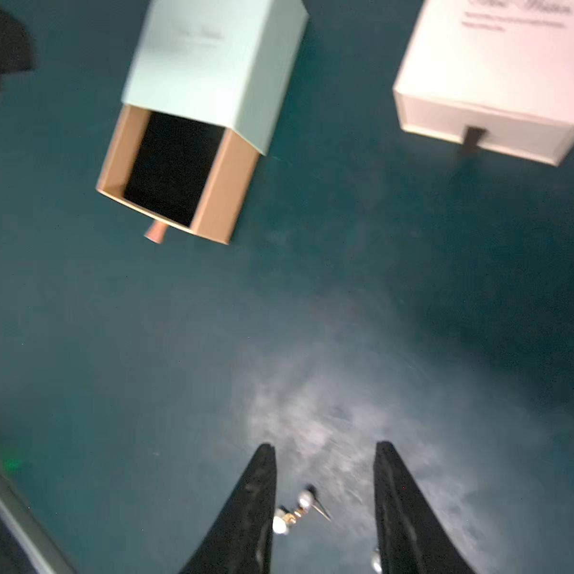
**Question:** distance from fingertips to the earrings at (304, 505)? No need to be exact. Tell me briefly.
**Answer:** roughly 5 inches

